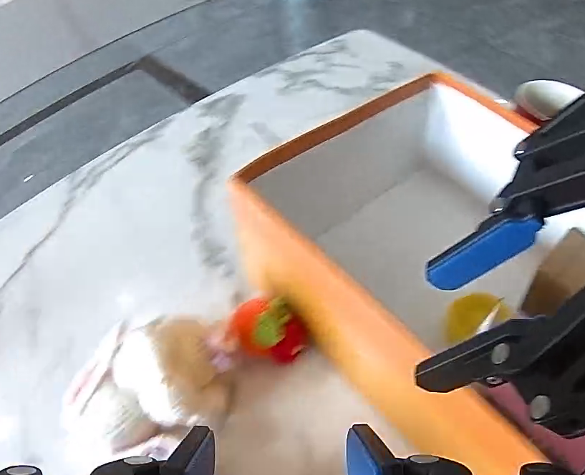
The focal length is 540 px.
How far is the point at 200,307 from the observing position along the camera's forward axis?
38.1cm

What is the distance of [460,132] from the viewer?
397 millimetres

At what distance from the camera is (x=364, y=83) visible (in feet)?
1.839

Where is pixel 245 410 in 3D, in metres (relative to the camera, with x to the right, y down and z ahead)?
(-0.029, 0.108, 0.325)

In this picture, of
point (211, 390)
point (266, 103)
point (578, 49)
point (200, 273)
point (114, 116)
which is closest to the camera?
point (211, 390)

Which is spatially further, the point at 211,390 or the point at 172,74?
the point at 172,74

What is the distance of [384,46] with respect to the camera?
0.615m

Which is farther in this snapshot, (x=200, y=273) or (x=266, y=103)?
(x=266, y=103)

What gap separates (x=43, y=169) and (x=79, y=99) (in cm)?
27.8

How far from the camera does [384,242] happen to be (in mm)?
404

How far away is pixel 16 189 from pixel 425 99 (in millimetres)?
1016

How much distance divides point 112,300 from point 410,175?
9.97 inches

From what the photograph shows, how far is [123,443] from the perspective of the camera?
0.273 metres

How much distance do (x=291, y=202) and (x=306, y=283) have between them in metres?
0.080

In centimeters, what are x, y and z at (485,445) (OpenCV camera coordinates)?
(8.8, 9.1, 21.7)

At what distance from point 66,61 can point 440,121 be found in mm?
1389

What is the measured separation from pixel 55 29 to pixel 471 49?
116.7 centimetres

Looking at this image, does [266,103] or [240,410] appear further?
[266,103]

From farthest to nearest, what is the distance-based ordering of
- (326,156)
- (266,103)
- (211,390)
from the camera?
1. (266,103)
2. (326,156)
3. (211,390)

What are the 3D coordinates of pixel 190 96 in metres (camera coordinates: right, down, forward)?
(-0.245, -0.347, 1.264)

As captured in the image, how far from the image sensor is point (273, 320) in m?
0.324

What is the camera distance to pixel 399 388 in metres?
0.262

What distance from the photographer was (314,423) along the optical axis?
0.316 meters
